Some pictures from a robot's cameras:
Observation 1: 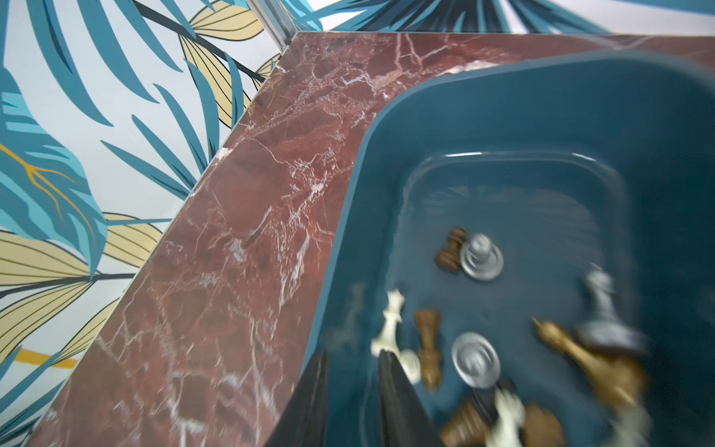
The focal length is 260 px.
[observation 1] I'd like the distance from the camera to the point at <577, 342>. It's about 13.7 centimetres away.
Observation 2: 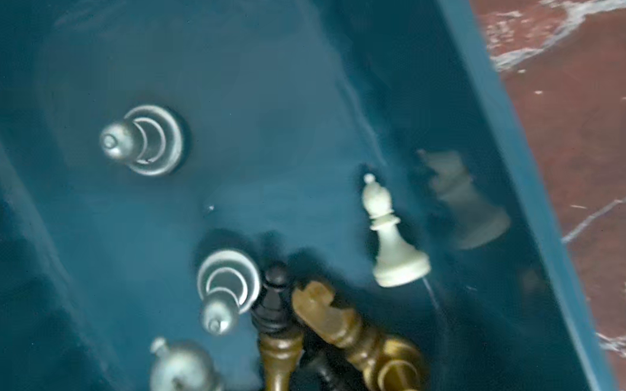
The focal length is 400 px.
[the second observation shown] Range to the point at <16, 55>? Around 13.6 centimetres.
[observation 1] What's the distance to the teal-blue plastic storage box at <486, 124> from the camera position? 17.9 centimetres from the camera.
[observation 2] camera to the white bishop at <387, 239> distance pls That's 15.0 centimetres.
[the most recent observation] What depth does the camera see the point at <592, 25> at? Roughly 15.9 centimetres.
